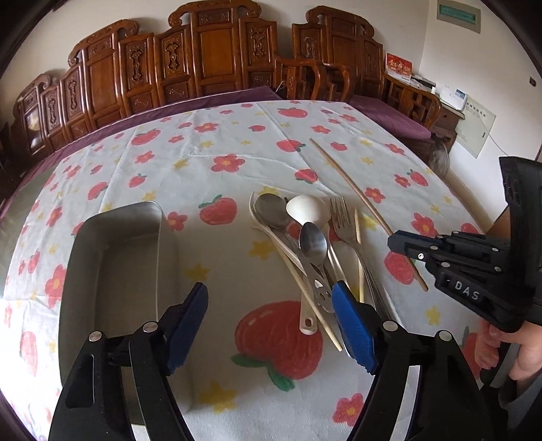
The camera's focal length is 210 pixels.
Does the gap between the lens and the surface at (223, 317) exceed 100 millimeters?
yes

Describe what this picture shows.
A black gripper holds a thin stick over a table with a fruit-and-flower patterned cover, where a pile of utensils lies beside an empty grey bin, with carved wooden seating behind.

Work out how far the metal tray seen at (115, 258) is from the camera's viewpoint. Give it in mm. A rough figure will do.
205 millimeters

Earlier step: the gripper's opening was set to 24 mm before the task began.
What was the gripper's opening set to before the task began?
24 mm

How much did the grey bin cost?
I can't tell its price from the photo.

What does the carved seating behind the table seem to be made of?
Dark brown wood

